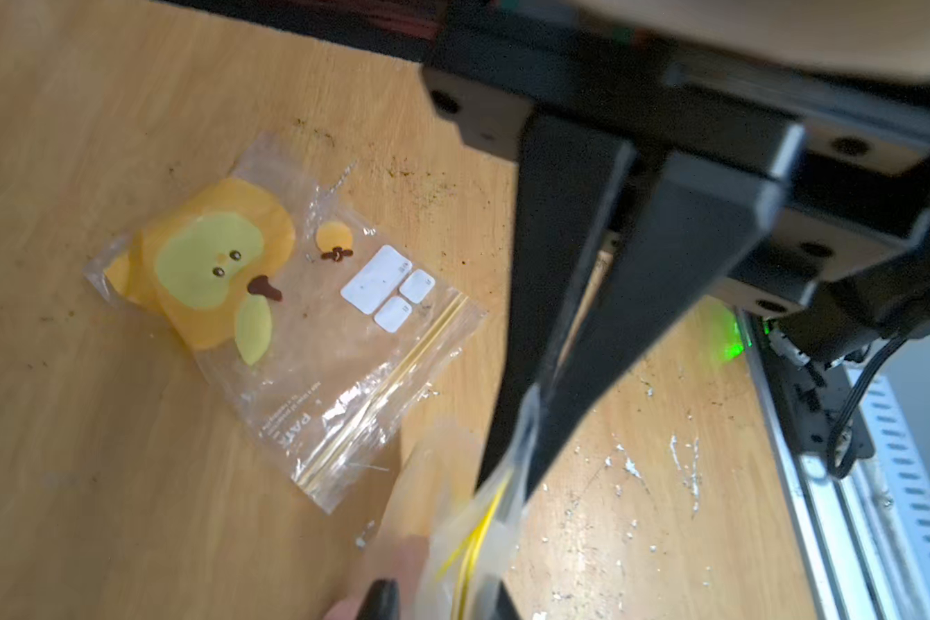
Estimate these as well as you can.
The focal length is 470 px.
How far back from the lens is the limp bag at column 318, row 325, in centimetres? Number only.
32.9
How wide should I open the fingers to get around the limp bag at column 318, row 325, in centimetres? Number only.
20.4
